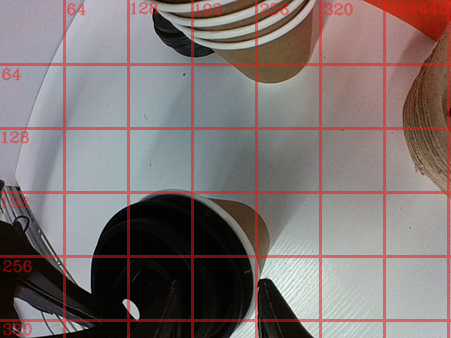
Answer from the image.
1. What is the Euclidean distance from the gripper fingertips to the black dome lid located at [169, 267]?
2.3 cm.
